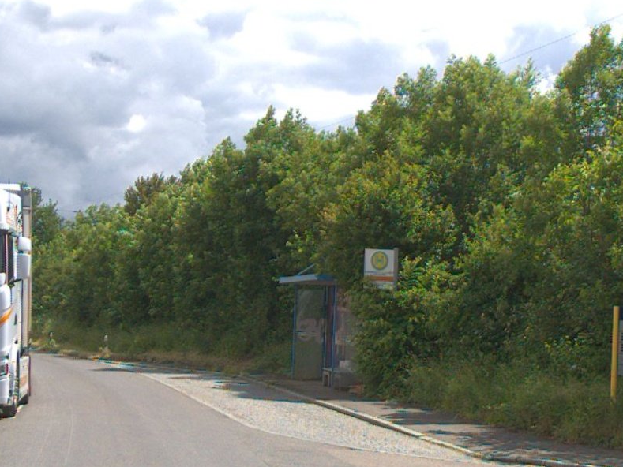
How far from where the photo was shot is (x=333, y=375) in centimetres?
3226

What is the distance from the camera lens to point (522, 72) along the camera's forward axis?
3590cm

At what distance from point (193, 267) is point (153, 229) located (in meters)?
7.65

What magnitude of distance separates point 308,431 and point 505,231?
27.1 feet

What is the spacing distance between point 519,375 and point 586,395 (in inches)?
125

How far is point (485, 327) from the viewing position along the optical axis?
27867mm

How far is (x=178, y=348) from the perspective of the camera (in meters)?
56.1

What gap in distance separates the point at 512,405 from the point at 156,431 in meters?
6.80

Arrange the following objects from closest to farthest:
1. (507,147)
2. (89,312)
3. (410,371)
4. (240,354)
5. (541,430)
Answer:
(541,430) → (410,371) → (507,147) → (240,354) → (89,312)

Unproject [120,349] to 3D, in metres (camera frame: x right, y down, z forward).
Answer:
(-9.31, 5.35, 61.61)

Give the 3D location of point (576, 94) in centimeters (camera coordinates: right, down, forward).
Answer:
(535, -267, 2625)

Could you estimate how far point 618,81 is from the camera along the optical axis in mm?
26947

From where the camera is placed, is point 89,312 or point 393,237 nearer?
point 393,237

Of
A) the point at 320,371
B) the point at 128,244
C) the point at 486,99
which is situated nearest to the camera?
the point at 486,99

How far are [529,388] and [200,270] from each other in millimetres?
25998

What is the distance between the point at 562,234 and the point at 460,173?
752cm

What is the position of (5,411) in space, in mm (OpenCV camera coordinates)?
(-5168, 2859, 21231)

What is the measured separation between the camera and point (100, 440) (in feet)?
58.2

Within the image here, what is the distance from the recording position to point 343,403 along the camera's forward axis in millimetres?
28120

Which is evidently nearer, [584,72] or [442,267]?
[584,72]

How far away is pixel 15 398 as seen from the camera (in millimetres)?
21756

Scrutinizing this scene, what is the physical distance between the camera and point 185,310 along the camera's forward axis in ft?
186

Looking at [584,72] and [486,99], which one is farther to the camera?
[486,99]
